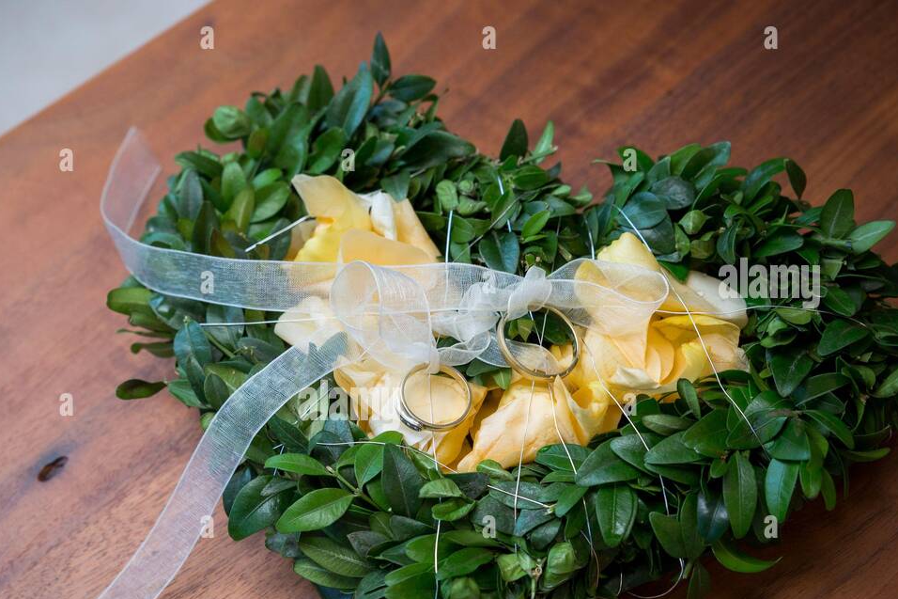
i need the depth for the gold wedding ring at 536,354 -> approx. 44.1 cm
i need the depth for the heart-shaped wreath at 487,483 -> approx. 42.9 cm
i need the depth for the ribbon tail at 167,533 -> approx. 46.2 cm
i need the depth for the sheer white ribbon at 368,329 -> approx. 44.3 cm
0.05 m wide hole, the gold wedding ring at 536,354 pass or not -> yes
